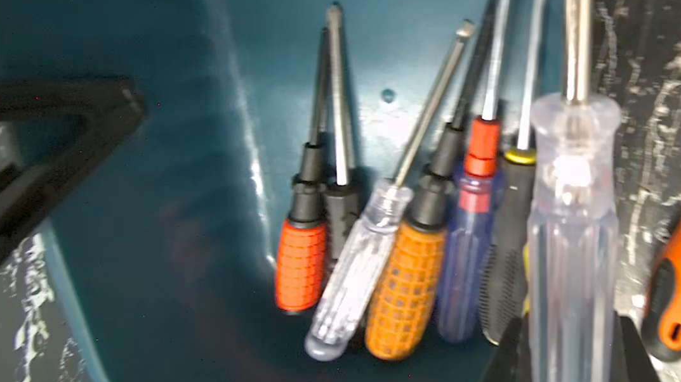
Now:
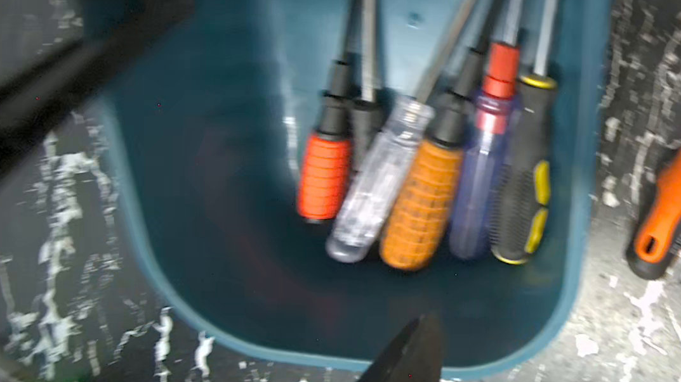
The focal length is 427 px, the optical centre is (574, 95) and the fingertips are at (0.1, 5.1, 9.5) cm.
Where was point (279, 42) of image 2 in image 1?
[247, 126]
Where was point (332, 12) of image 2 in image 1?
[302, 92]
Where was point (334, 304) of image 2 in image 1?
out of view
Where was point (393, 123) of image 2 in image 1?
[370, 209]
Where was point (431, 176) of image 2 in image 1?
[413, 262]
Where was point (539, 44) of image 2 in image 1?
[520, 117]
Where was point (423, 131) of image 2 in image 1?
[402, 216]
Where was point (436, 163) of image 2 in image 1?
[418, 248]
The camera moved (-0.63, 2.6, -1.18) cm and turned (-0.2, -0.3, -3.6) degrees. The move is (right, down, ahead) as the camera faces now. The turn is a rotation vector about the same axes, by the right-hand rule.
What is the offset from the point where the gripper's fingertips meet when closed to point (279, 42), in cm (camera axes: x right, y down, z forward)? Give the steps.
In image 1: (247, 126)
Lens distortion: small, but non-square pixels can throw off triangulation
Depth by eye: about 19.8 cm
Right of the camera: about -13.7 cm
Down from the camera: about -2.3 cm
From the fingertips = (right, down, depth) - fingertips = (-13.7, -2.3, 19.8) - (0.1, 5.1, 9.5) = (-13.8, -7.4, 10.3) cm
Would the fingertips close on that exact spot? no
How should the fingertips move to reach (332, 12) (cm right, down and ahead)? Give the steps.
In image 1: (302, 92)
Lens distortion: small, but non-square pixels can throw off triangulation
Depth by eye: about 19.7 cm
Right of the camera: about -11.2 cm
Down from the camera: about -3.6 cm
From the fingertips = (right, down, depth) - fingertips = (-11.2, -3.6, 19.7) - (0.1, 5.1, 9.5) = (-11.3, -8.7, 10.2) cm
Would the fingertips close on that exact spot? no
